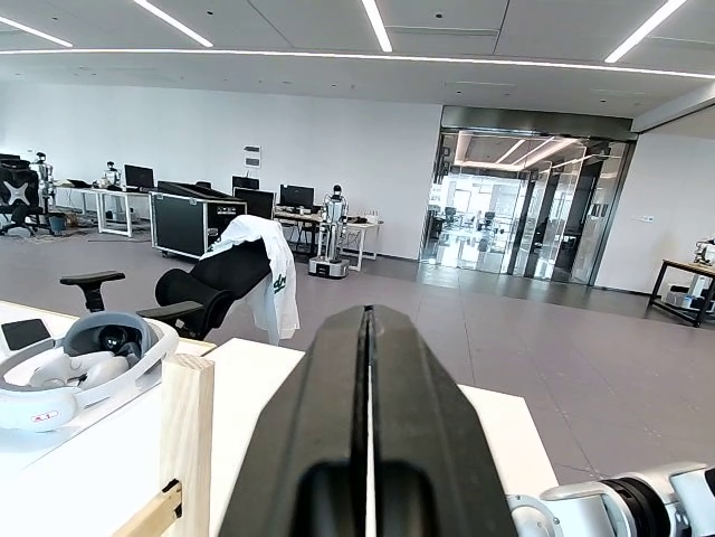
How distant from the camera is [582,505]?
27.4 cm

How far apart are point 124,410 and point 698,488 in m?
0.72

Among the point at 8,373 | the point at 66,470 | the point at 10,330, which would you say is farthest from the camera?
the point at 10,330

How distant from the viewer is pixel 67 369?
57.8 centimetres

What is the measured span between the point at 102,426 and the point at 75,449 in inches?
1.94

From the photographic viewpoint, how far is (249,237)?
177.0 cm

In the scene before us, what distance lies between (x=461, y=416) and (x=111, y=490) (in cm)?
52.6

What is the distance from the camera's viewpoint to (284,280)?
175.6 cm

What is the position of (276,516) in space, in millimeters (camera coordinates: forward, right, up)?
(49, -13, -32)

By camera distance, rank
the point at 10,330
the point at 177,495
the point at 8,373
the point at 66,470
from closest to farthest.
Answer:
the point at 177,495 < the point at 66,470 < the point at 8,373 < the point at 10,330

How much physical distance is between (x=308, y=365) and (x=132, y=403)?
2.127 feet

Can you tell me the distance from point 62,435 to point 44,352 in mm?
203

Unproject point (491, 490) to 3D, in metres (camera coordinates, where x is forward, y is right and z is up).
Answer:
(0.050, 0.018, -0.029)

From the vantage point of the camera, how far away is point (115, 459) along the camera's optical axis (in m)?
0.46

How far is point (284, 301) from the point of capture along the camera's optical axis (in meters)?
1.81

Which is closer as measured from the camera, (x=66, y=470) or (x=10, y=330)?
(x=66, y=470)

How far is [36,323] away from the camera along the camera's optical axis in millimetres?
772

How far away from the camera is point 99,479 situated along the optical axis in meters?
0.42

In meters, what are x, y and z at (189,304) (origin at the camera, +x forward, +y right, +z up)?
(1.338, -0.693, -0.047)

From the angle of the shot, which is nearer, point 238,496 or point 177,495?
point 238,496

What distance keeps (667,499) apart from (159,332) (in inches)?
29.88

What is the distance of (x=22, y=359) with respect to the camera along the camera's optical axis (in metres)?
0.57

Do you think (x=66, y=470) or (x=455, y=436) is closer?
(x=455, y=436)
